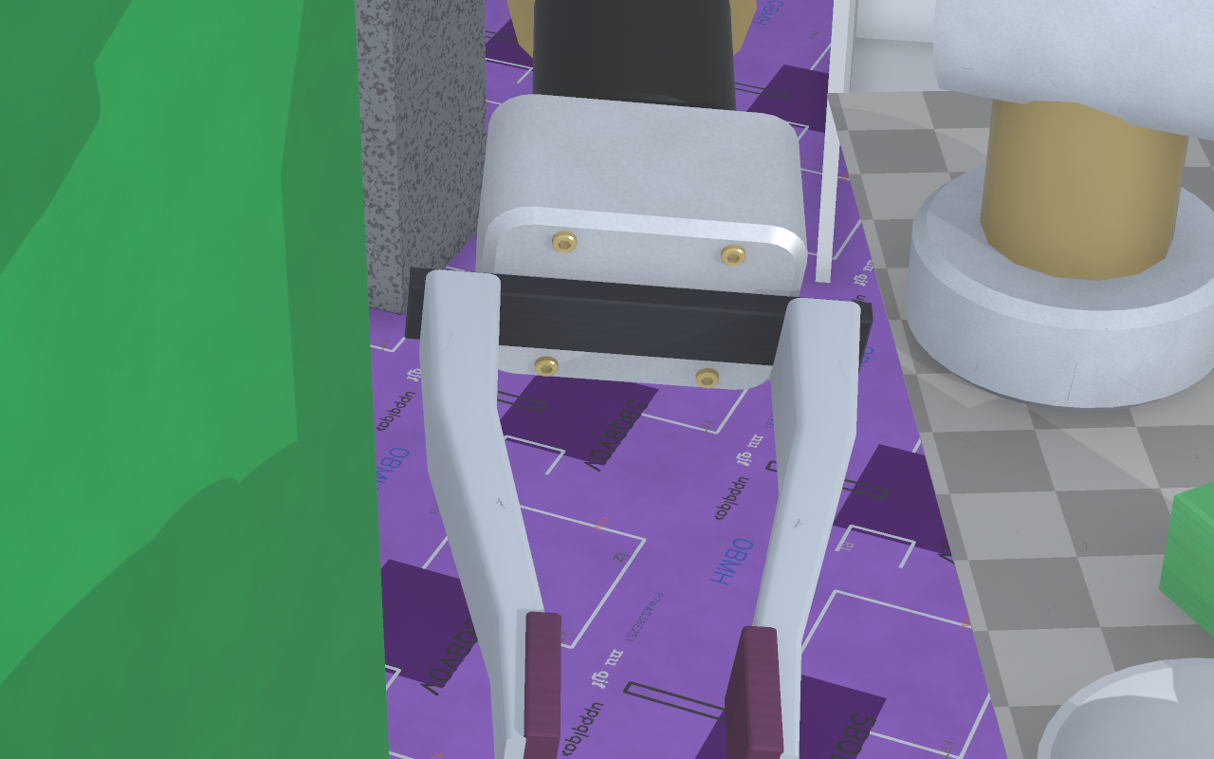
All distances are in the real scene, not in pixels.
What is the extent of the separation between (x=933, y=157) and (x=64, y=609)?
0.325 m

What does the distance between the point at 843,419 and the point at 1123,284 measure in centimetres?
28.0

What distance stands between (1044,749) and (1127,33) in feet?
0.682

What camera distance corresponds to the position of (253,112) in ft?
2.813

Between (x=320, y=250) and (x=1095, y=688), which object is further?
(x=320, y=250)

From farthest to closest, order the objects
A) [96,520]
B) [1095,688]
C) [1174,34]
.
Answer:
[96,520], [1174,34], [1095,688]

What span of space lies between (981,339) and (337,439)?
0.955 ft

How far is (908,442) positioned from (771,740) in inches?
73.79

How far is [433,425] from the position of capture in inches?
20.21

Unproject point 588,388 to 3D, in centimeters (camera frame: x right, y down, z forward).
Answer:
(-1.7, 0.8, 238.6)

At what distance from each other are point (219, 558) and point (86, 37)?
0.222 metres

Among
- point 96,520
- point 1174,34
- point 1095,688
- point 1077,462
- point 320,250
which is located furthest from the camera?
point 320,250

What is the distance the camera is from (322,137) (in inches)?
35.77

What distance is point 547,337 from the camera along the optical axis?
21.44 inches

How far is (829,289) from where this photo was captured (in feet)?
8.291

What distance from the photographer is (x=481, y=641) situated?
49.4 centimetres

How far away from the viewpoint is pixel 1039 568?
0.721 metres

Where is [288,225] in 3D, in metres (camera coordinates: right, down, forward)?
(-0.107, -0.052, 0.900)

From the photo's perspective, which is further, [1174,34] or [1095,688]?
[1174,34]

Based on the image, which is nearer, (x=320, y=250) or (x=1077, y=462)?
(x=1077, y=462)

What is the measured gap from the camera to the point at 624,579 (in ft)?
7.094

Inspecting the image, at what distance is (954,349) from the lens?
78.7cm

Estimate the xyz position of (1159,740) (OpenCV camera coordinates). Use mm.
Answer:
(134, 88, 648)
